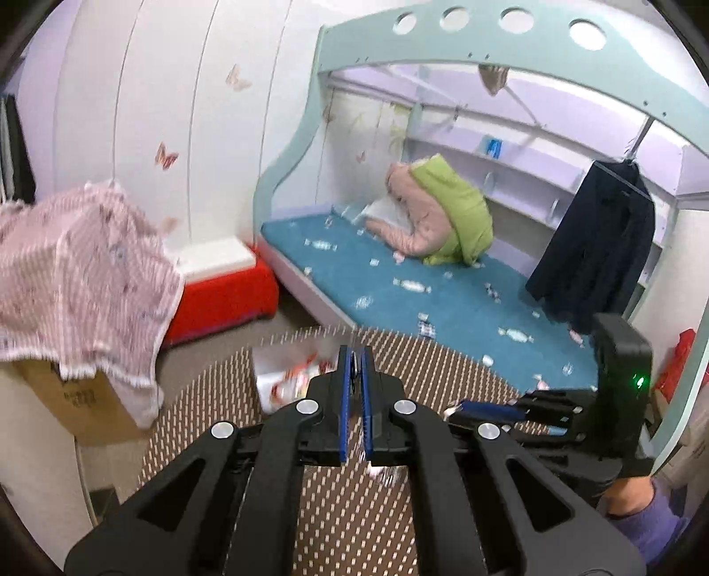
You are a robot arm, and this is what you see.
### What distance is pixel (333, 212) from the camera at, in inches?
~70.2in.

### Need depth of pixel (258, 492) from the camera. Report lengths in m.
~0.044m.

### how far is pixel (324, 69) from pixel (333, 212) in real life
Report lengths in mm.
~941mm.

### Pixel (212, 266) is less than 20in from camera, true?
Nope.

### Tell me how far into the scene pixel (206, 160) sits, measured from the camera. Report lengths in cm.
~110.5cm.

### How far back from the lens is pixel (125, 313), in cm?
~70.7cm.

